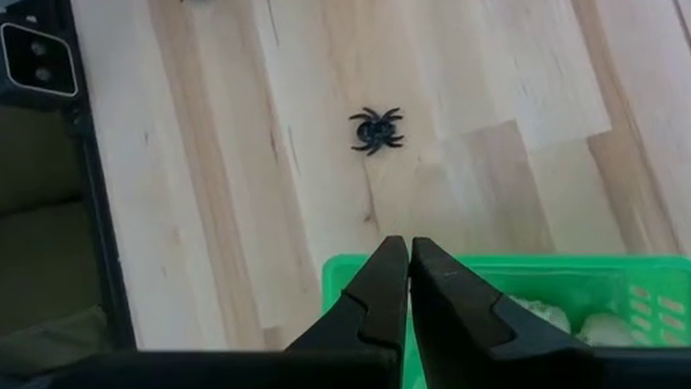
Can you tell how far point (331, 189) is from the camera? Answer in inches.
About 10.3 in from the camera.

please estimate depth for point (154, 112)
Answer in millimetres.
That's 306 mm.

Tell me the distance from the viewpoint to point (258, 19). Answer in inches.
It's about 11.1 in away.

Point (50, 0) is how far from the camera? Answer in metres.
Point (50, 0) sits about 0.336 m away.

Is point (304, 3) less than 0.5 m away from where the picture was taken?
yep

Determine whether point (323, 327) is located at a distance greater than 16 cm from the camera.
nope

